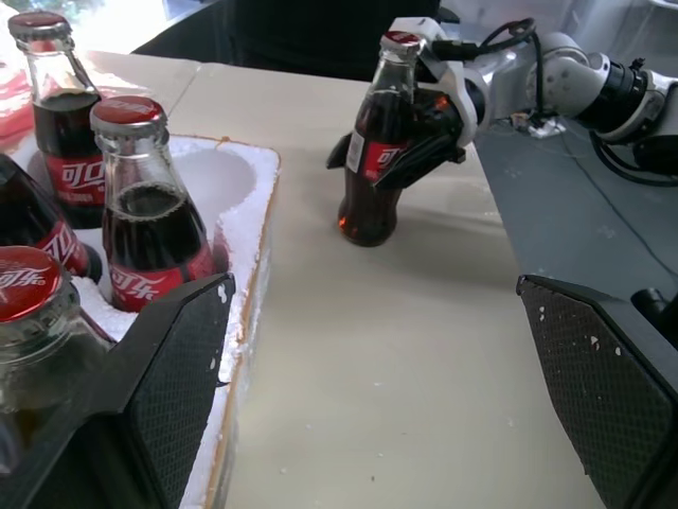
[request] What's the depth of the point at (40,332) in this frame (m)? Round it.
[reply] ~0.10 m.
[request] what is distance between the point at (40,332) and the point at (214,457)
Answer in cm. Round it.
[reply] ~8 cm.
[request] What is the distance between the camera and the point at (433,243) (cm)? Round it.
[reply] ~40 cm.
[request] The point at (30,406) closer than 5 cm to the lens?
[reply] No.
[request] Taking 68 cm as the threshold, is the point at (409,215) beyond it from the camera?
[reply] No.
